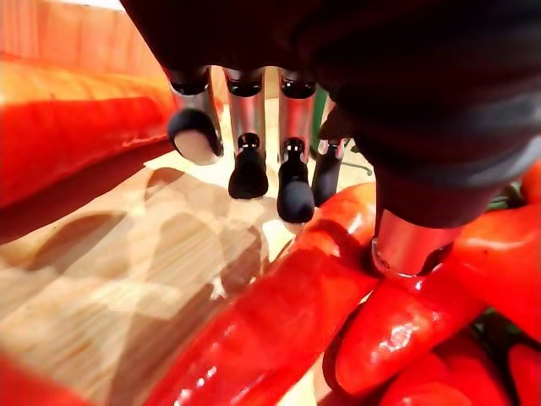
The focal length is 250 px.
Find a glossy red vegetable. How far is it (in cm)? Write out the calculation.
Location: (247, 357)
Edges: (251, 286), (319, 353)
Apparent size = √((319 - 251)² + (353 - 286)²) = 95 px
Real size ≈ 4.1 cm
Depth = focal length × real size / apparent size = 250 × 4.1 / 95 = 10.8 cm
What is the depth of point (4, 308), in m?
0.113
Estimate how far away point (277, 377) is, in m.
0.100
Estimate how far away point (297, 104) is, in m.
0.116
